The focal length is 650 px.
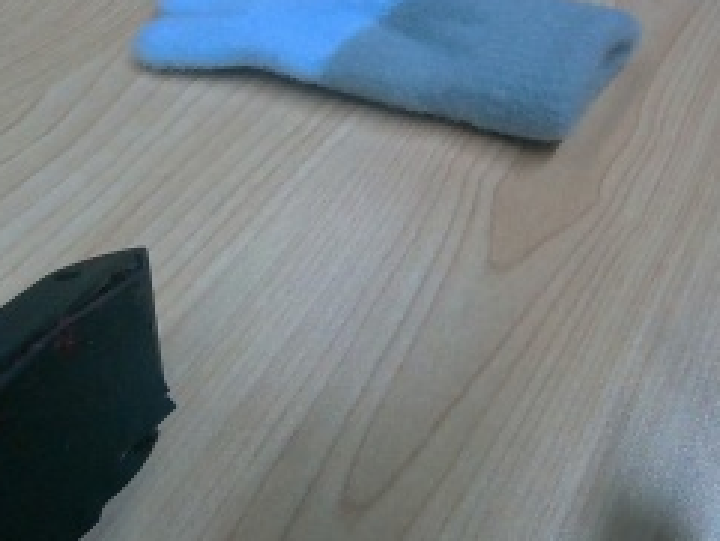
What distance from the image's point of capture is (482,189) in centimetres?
15.5

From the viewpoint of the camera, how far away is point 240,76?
0.184 m

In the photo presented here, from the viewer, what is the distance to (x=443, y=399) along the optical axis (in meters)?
0.123

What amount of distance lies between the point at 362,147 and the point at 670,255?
0.078 meters

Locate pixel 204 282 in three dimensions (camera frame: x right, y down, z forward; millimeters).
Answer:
(-33, 2, 141)

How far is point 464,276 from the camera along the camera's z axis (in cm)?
14.0

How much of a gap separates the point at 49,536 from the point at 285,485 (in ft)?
0.162

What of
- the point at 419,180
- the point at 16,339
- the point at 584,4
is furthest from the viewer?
the point at 584,4

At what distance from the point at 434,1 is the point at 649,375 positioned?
0.118m

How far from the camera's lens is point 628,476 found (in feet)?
0.368

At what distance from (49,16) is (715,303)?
20.4 cm

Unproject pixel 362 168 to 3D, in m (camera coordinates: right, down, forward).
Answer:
(0.001, -0.025, 0.160)

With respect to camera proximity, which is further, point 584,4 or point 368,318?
point 584,4

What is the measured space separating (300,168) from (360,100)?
0.030 m

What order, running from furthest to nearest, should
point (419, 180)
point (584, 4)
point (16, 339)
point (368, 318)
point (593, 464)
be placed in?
point (584, 4) > point (419, 180) > point (368, 318) > point (593, 464) > point (16, 339)

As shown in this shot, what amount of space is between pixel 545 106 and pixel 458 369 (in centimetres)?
7.0

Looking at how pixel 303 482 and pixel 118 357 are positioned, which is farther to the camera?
pixel 303 482

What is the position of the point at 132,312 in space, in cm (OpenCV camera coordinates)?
(-2.7, 0.5, 8.1)

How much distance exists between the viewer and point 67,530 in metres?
0.073

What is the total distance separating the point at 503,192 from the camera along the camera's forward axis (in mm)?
154

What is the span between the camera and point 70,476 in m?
0.073

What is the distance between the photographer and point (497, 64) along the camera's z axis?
0.161 metres

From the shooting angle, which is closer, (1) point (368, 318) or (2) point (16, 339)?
(2) point (16, 339)
